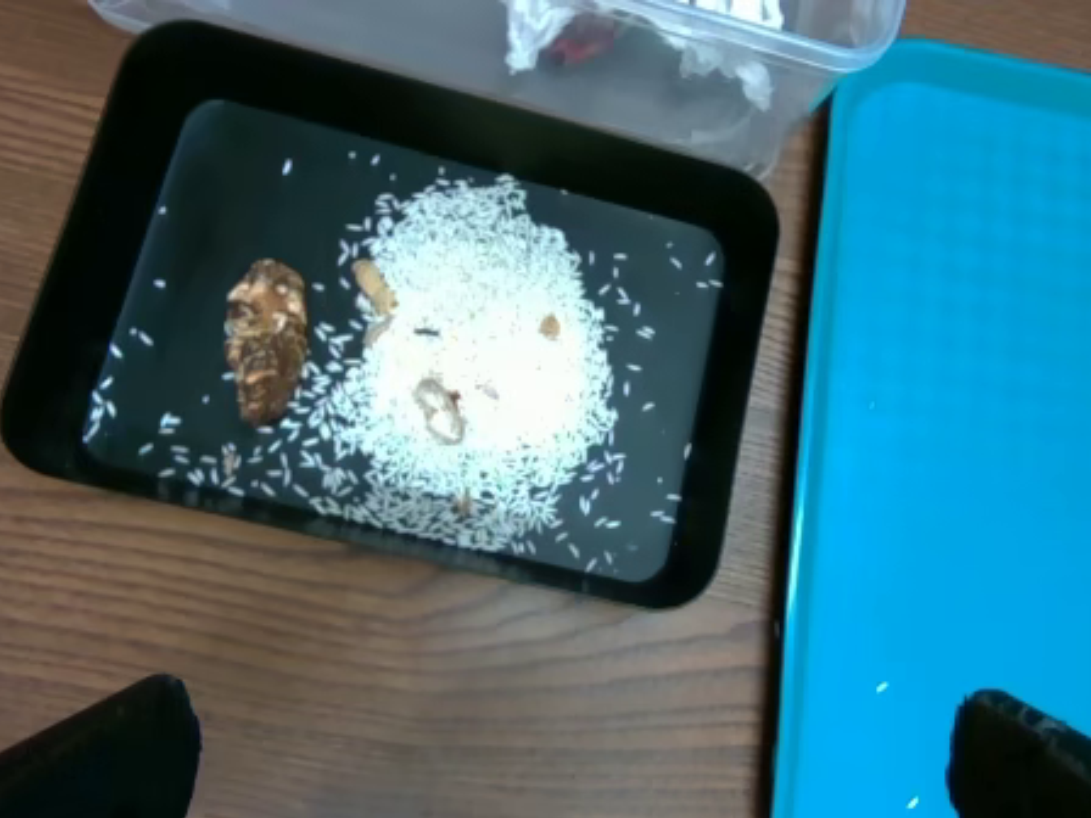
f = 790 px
### Is the breadth of the black tray at pixel 237,108 smaller than 290mm? (Y/N)
Y.

### Estimate how far from the lens the black tray at pixel 237,108 is. Give it in millimeters.
Approximately 343mm.

### Quick check: how far is the teal tray at pixel 1070,527 from the black tray at pixel 237,108 in millimeters?
Approximately 424mm.

### What distance separates the teal tray at pixel 1070,527 from the camera in millimeters?
Approximately 369mm.

### So how long's the black tray at pixel 237,108 in millimeters?
Approximately 273mm.

